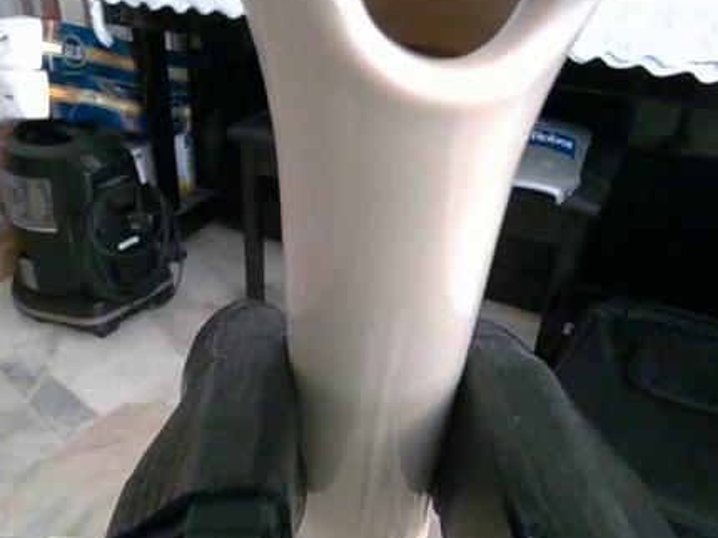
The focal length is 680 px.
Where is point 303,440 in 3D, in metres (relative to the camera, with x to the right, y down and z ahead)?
(-0.007, 0.022, 0.084)

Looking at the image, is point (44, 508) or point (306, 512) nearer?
point (306, 512)

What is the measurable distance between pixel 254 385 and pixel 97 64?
141.9 cm

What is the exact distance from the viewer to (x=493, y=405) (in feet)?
0.238

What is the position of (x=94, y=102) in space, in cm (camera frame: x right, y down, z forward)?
(-53.9, -33.8, 134.5)

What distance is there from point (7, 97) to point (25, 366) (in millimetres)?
515

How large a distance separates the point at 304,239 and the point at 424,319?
0.048ft

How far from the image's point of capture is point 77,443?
1.060m

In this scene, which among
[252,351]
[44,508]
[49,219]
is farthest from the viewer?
[49,219]

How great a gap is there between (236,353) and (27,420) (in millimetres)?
1177

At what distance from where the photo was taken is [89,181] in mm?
1208

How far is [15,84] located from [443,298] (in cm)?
139.1

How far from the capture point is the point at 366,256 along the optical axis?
0.064 metres

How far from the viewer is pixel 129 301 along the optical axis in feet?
4.181

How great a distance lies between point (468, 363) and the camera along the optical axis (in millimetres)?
81

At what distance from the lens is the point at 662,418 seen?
36.15 inches

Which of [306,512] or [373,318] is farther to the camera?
[306,512]

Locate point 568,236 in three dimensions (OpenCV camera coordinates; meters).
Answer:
(0.307, -0.047, 1.013)

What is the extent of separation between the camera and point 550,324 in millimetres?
1114

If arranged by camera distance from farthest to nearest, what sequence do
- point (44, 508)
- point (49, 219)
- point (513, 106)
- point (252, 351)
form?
point (49, 219)
point (44, 508)
point (252, 351)
point (513, 106)

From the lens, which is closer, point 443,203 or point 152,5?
point 443,203

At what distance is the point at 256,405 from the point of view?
74mm

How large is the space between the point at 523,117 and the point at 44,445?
1161 mm
